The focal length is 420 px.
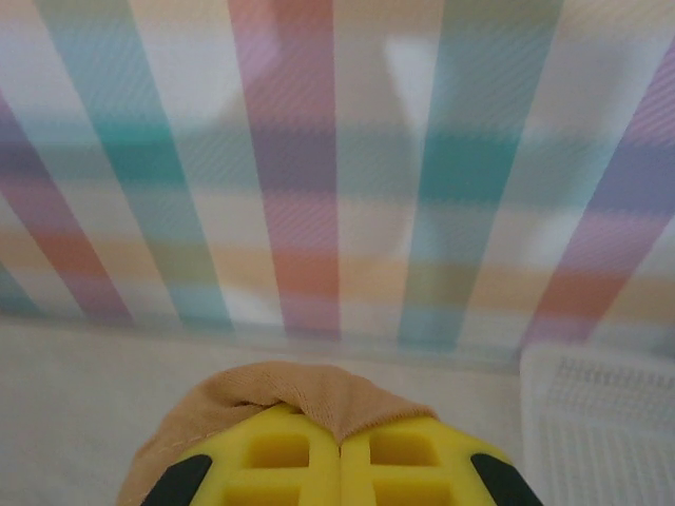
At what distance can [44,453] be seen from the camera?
51.4 centimetres

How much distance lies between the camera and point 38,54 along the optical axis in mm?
391

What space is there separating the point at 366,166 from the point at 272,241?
0.536ft

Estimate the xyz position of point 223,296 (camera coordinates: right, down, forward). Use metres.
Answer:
(-0.162, 0.063, 0.614)

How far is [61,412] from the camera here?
1.810ft

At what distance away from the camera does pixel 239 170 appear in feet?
1.49

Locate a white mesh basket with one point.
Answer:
(600,421)

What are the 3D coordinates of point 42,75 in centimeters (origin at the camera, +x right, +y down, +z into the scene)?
(-28.7, -17.7, 40.6)

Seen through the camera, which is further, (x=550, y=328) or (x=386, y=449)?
(x=550, y=328)

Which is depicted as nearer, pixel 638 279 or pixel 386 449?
pixel 386 449

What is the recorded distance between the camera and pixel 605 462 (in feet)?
1.59

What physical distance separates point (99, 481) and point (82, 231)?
31.6cm

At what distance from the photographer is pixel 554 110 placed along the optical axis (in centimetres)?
36.3

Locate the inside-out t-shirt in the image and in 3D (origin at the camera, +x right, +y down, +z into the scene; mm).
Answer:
(269, 393), at (-14, 30, 90)

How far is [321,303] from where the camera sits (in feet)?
1.95

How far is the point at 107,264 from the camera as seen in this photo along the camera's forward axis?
598mm

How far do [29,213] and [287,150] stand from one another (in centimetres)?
38.1

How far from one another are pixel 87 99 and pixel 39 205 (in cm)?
19.7

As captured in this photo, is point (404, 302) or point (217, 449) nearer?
point (217, 449)
